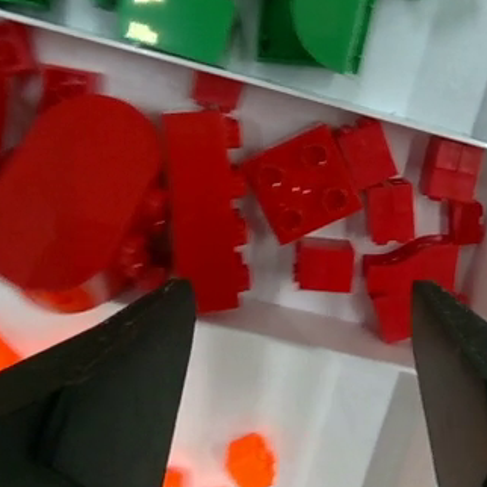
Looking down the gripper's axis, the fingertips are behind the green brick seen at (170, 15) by 7.2 centimeters.
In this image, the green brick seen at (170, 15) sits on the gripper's left.
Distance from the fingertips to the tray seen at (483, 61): 11.6 centimeters.
